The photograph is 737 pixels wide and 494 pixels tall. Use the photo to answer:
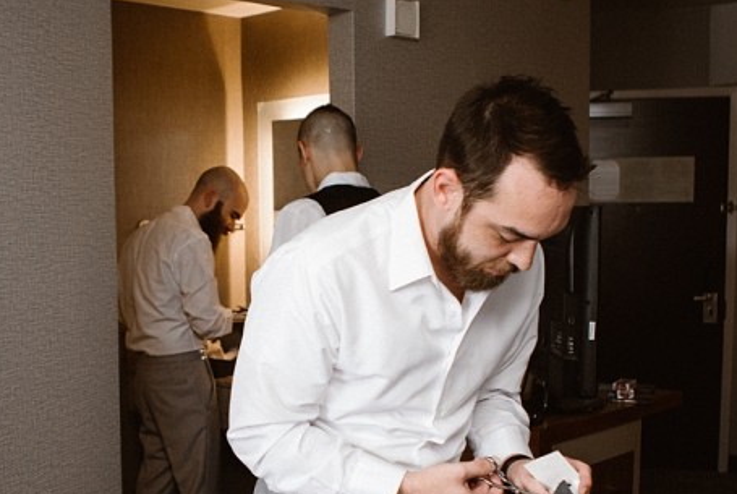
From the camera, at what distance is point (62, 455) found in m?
2.62

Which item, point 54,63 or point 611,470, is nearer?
point 54,63

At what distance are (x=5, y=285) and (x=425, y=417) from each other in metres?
1.10

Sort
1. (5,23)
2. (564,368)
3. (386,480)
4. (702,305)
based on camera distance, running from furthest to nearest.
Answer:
(702,305)
(564,368)
(5,23)
(386,480)

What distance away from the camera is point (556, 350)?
372 cm

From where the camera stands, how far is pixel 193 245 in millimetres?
4096

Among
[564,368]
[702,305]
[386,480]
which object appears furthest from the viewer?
[702,305]

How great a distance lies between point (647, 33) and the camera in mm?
7014

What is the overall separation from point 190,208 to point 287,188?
1.09m

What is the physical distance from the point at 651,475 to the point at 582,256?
3164 millimetres

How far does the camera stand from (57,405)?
2611 mm

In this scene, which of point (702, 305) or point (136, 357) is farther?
point (702, 305)

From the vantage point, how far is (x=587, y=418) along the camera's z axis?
12.1 feet

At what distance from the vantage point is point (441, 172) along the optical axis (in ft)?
6.00

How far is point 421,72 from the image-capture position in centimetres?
421

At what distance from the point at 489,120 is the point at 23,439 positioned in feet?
4.67

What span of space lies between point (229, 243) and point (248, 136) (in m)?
0.58

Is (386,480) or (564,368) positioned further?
(564,368)

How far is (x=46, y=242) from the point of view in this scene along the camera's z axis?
2590 millimetres

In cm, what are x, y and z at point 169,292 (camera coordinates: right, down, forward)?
(-78, 18, 403)

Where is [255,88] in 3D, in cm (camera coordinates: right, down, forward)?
(-60, -82, 552)

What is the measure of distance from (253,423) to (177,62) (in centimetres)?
364

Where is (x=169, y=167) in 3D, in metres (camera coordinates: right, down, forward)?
(-0.97, -0.38, 5.08)
